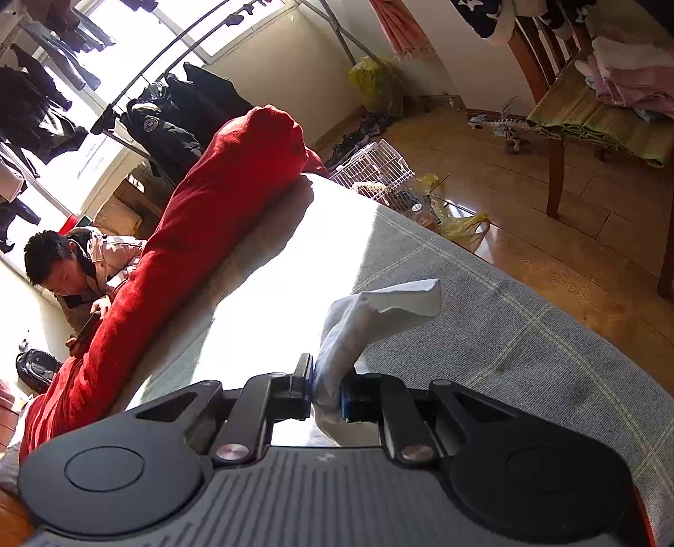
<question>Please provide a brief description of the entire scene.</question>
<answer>The photo shows a sunlit room, viewed at a tilt, with a large surface covered in grey checked fabric and a gripper in the foreground. A person sits at the left beyond a long red bundle of fabric, and dark garments hang near the bright windows. Wooden furniture, plastic bags and a white wire basket are visible toward the right and back of the room.</answer>
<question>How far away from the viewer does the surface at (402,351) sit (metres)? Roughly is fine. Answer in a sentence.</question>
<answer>The z-distance from the camera to the surface at (402,351) is 0.24 metres.</answer>
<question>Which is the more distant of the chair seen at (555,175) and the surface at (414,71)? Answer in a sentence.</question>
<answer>From the camera's viewpoint, the farther of the chair seen at (555,175) and the surface at (414,71) is the surface at (414,71).</answer>
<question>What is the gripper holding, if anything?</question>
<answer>A piece of white cloth.</answer>
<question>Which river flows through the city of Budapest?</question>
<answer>The Danube.</answer>
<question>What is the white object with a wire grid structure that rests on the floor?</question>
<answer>It is a wire basket.</answer>
